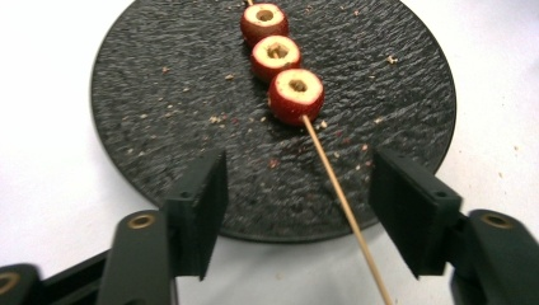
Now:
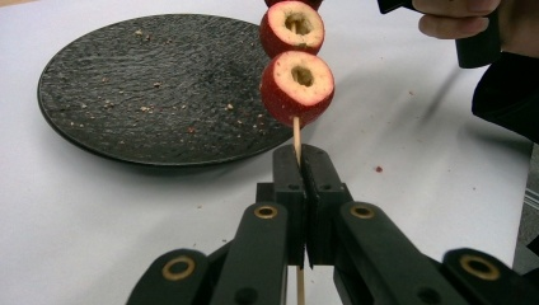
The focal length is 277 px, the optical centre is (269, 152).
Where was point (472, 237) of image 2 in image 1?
out of view
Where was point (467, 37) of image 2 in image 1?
out of view
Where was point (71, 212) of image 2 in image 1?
hidden
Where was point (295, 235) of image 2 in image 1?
on the gripper
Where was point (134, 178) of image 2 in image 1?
hidden
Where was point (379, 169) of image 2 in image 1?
hidden
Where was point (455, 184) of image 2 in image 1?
out of view
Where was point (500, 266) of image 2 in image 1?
on the gripper
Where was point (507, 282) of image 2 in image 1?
on the gripper
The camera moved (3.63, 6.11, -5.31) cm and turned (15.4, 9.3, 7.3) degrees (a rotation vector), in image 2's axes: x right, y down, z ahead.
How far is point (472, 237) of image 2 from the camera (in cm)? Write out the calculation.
In image 1: out of view, so can't triangulate
Estimated depth ≈ 17.2 cm
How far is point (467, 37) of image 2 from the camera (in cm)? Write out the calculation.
In image 1: out of view, so can't triangulate
Estimated depth ≈ 18.0 cm
